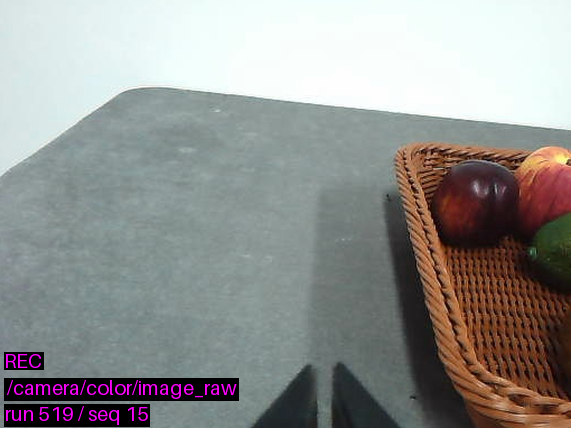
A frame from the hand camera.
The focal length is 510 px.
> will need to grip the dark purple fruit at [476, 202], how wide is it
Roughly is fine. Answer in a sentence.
The width across the dark purple fruit at [476, 202] works out to 2 in.
